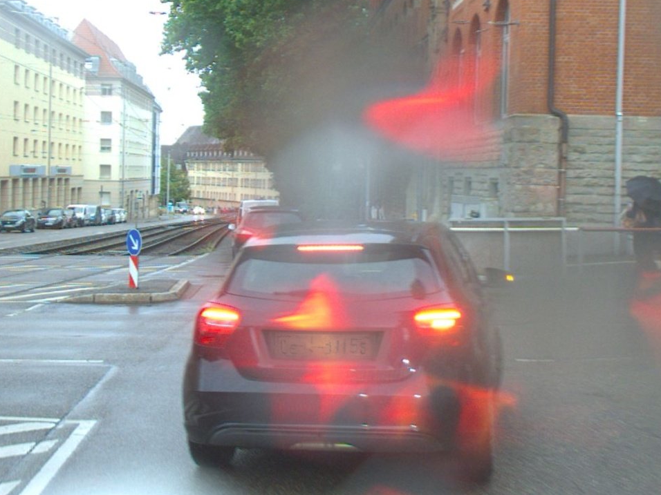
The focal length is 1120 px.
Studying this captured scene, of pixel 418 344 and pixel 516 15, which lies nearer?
pixel 418 344

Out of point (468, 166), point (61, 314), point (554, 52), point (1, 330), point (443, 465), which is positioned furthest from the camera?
point (468, 166)

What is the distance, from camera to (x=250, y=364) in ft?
19.6

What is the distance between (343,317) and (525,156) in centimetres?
2021

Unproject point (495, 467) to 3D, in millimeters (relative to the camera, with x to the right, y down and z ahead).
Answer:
(846, 1081, 5858)

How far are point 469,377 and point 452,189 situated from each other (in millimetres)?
29619

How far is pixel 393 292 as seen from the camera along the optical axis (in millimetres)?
5909

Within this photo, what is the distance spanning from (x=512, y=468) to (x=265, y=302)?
153 cm

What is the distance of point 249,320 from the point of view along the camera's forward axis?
6004mm

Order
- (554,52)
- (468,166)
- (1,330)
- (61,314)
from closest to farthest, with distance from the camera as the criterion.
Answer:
1. (1,330)
2. (61,314)
3. (554,52)
4. (468,166)

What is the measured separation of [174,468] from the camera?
606 cm

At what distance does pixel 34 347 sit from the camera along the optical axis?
1213 centimetres

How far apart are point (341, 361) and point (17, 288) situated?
15.2 meters

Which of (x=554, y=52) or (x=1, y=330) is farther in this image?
(x=554, y=52)

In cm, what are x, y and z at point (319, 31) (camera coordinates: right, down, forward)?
(-52, -996, 5369)

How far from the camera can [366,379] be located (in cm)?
578

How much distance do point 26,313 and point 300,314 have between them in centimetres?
1067

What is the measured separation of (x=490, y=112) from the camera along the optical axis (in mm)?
29221

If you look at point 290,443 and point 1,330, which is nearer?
point 290,443

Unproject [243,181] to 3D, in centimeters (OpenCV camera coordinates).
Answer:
(-48, -34, 608)

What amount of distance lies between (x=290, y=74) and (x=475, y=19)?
23118mm

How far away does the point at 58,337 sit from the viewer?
1319 cm

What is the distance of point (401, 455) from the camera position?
18.9 ft
